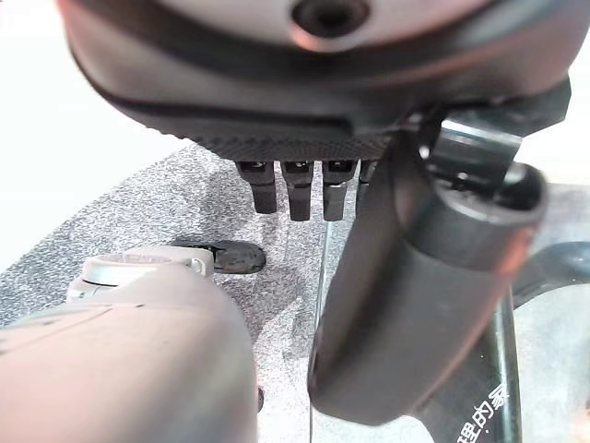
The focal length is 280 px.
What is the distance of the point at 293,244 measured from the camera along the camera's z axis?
609 millimetres

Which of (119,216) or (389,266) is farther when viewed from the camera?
(119,216)

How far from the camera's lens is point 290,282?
1.983ft

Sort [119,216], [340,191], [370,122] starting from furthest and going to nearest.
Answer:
[119,216] → [340,191] → [370,122]

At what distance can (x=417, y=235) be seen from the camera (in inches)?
2.36

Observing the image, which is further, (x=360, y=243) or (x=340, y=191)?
(x=340, y=191)

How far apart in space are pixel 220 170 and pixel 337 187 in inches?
18.35

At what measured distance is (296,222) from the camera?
24.06 inches

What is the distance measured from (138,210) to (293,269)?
32.5 centimetres

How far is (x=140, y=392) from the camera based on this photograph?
0.134 m

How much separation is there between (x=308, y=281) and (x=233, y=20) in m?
0.587

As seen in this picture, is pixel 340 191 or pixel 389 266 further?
pixel 340 191

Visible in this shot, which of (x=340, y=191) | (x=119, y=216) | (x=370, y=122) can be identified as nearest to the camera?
(x=370, y=122)

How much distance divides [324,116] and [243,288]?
0.557 metres

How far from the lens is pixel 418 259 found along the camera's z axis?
62mm

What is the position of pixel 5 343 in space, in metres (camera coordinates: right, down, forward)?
(-0.162, 0.060, 0.145)

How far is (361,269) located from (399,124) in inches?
1.45

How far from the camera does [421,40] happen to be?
0.046m

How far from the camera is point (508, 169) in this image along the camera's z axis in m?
0.056

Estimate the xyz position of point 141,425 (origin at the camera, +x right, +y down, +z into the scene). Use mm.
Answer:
(-72, 85, 121)

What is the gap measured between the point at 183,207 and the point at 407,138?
0.564 metres

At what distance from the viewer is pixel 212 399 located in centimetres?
16.3

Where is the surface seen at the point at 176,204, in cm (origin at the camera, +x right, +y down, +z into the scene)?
(-26.0, -5.3, 55.3)
